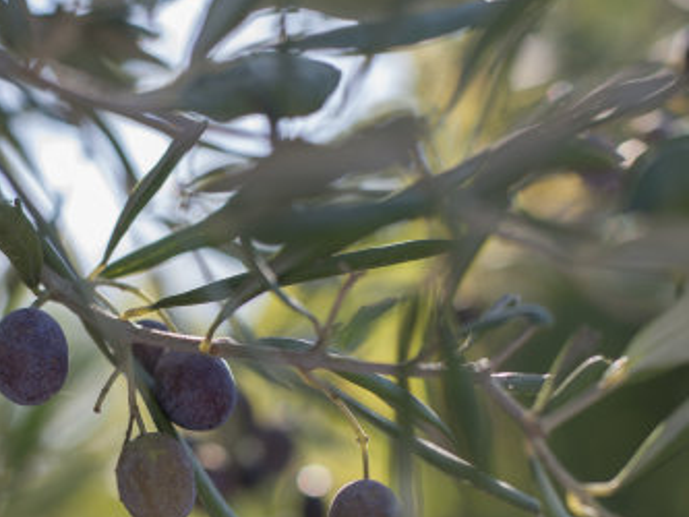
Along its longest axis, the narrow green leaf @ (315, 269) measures 2in.
